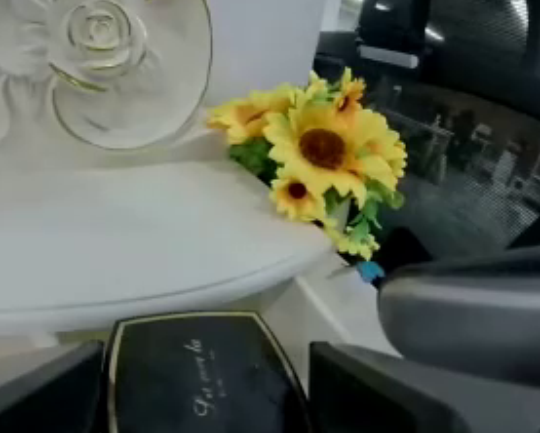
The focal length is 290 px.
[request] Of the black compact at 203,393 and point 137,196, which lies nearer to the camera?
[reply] The black compact at 203,393
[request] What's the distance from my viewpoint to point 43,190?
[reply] 0.155 m
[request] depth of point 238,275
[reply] 0.141 m
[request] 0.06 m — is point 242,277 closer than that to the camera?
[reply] No
